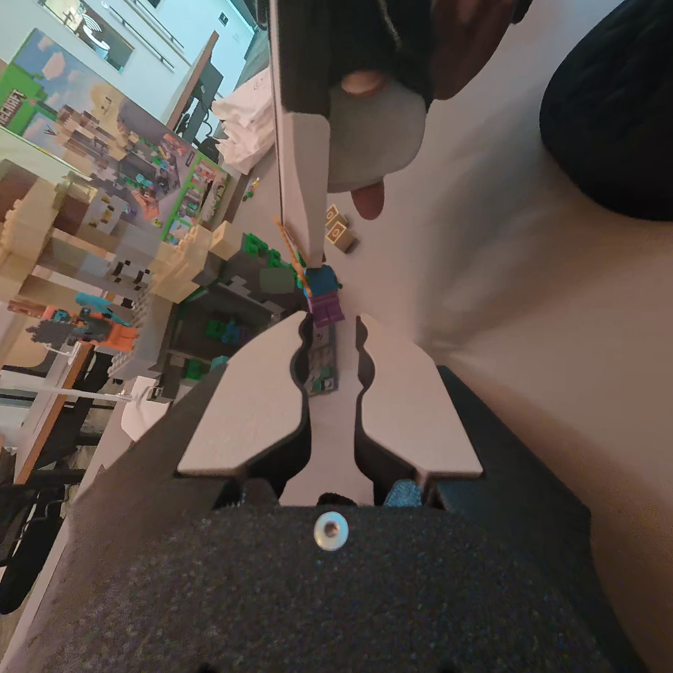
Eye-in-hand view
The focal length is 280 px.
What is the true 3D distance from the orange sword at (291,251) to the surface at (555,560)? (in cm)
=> 12.2
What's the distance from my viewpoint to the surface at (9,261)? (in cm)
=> 15.5
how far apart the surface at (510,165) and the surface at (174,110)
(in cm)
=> 194.7
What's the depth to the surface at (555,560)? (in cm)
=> 4.9
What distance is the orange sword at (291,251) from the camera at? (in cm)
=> 12.5
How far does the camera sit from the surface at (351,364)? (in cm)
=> 18.8
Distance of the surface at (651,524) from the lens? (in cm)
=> 8.8
